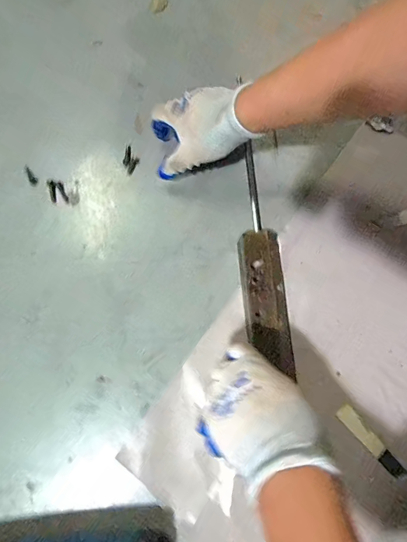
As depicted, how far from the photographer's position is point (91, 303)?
0.469 metres

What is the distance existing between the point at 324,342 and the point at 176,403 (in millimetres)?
206

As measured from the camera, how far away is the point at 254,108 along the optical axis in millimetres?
361

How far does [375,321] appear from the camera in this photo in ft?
1.558

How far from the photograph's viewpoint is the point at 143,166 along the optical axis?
50.5 cm

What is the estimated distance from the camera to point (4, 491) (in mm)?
417

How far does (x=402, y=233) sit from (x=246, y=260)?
0.239 meters

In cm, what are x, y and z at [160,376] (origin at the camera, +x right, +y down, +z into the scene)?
(-5.5, 13.4, 45.5)

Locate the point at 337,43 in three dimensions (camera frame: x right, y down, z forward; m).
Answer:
(0.109, -0.184, 0.289)

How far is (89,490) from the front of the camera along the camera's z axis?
41.8 centimetres

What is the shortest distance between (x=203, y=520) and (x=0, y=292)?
378 mm

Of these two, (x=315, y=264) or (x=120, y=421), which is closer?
(x=120, y=421)

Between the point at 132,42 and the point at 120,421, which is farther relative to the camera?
the point at 132,42

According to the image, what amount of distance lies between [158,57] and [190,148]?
222 millimetres

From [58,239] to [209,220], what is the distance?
0.207 metres

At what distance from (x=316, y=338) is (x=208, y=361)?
0.473 feet

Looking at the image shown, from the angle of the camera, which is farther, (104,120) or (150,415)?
(104,120)

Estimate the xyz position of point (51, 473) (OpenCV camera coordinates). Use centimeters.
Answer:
(-18.1, 24.0, 42.3)

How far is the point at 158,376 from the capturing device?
455 millimetres

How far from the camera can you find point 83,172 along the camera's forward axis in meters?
0.507

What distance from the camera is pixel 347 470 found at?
1.425 feet
